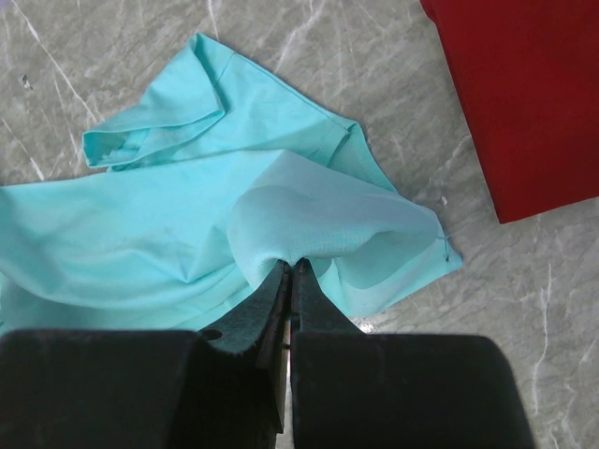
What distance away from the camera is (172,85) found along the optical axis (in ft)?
1.182

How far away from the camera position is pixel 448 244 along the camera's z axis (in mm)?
317

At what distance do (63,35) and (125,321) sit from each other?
320 millimetres

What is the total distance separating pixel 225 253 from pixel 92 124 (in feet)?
0.689

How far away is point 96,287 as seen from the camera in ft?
1.270

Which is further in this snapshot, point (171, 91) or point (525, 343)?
point (171, 91)

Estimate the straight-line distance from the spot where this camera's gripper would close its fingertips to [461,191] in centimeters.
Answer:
22.1

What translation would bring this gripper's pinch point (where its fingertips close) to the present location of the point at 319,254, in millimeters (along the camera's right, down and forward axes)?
(11, -4, 12)

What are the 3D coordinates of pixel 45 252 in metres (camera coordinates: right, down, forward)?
(-0.294, 0.033, 0.409)

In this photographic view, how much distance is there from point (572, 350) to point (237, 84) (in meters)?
0.377

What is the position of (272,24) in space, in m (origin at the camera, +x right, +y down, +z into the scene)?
(-0.032, -0.186, 0.344)

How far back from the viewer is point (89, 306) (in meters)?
0.384

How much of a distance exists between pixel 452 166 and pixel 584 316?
16.3 cm

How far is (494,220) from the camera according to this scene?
1.018 feet

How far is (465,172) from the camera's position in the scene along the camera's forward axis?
1.028 ft

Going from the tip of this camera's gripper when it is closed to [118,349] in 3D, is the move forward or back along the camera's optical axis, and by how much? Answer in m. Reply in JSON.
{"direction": "back", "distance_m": 0.116}

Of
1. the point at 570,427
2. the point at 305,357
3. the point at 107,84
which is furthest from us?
the point at 107,84

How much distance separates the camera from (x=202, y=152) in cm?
37.0

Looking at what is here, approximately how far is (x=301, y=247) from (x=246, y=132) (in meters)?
0.228

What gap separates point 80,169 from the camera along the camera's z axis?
1.335 ft

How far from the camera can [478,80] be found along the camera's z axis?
0.943 feet

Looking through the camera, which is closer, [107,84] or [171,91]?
[171,91]

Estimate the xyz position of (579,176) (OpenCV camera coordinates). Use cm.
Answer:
(20.8, -3.5, 27.8)

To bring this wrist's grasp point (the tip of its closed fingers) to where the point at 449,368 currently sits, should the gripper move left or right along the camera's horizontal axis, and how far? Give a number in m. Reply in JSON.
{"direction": "right", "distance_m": 0.018}

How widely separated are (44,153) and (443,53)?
435mm

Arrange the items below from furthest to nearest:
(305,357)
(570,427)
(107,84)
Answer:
1. (107,84)
2. (570,427)
3. (305,357)

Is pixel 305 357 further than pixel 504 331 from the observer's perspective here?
No
